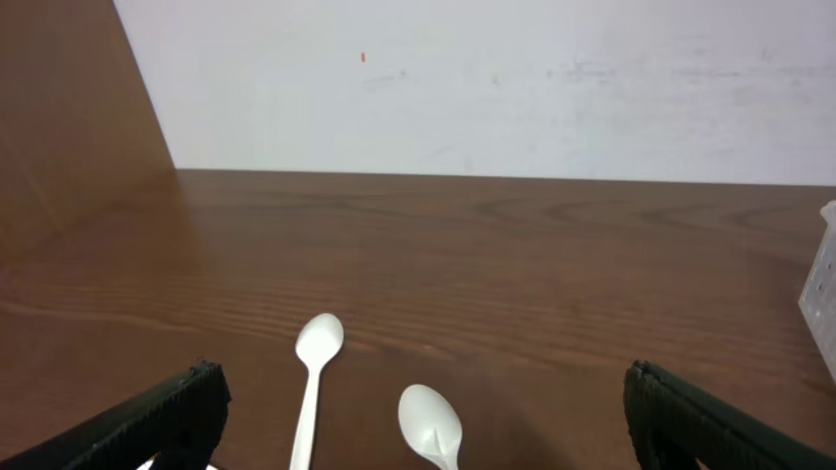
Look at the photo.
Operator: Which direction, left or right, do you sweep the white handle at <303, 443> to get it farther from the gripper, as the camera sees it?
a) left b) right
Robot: a) left
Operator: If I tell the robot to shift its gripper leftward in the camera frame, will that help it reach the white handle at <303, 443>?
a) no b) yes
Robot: b) yes
